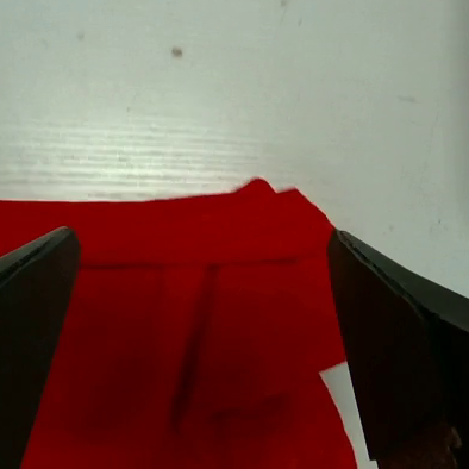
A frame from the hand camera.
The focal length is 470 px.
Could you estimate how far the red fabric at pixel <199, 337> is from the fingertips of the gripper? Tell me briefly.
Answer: It's 0.123 m.
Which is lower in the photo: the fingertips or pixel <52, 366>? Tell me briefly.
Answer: Pixel <52, 366> is lower in the photo.
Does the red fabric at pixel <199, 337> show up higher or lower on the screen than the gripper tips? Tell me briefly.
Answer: The red fabric at pixel <199, 337> is lower in the image.
